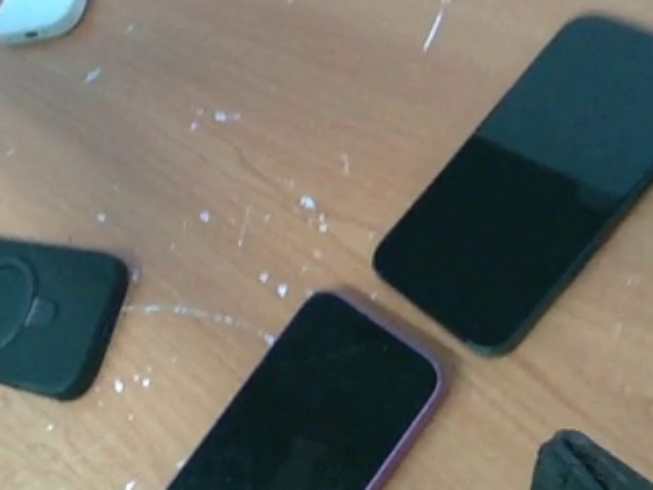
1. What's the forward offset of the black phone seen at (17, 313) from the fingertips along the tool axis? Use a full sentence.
Counting only the direction the gripper points, the black phone seen at (17, 313) is ahead of the jaw tips by 10.5 in.
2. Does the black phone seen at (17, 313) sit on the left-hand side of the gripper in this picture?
yes
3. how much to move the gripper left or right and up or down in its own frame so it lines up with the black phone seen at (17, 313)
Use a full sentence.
The in-plane displacement from the gripper axis to the black phone seen at (17, 313) amounts to 4.8 in left and 7.1 in down.
